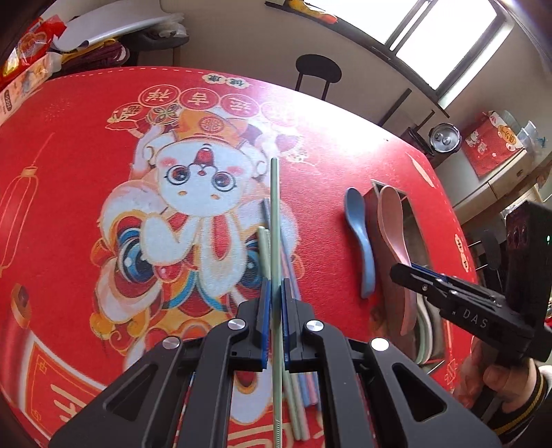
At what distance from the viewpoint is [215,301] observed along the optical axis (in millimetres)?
174

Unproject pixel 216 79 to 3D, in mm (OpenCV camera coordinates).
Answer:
(-117, -306, 343)

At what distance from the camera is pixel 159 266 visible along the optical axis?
0.17 meters

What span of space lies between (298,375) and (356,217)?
204mm

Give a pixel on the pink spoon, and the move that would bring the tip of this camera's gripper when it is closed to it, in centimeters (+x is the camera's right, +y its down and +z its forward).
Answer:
(391, 221), offset (11.5, -4.3, 5.5)

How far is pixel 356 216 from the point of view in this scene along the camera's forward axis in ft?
0.89

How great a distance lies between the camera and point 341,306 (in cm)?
21.5

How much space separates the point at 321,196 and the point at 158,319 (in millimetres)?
241

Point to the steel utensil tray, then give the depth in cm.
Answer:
[419,237], 27.6 cm

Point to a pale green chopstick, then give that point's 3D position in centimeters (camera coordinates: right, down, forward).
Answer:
(274, 221), at (0.0, -0.6, 15.0)

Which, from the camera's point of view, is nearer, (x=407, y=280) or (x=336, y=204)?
(x=407, y=280)

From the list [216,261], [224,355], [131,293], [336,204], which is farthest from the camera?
[336,204]

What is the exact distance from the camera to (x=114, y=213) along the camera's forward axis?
16.9 cm

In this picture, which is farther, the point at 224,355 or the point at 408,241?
the point at 408,241

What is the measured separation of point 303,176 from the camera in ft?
0.94

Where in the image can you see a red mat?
[69, 206]

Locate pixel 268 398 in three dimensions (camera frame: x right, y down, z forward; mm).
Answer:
(-5, 150, 146)

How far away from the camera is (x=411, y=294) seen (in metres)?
0.18

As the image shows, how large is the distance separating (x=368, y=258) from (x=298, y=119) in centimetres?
28.2

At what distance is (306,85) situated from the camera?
1014 mm
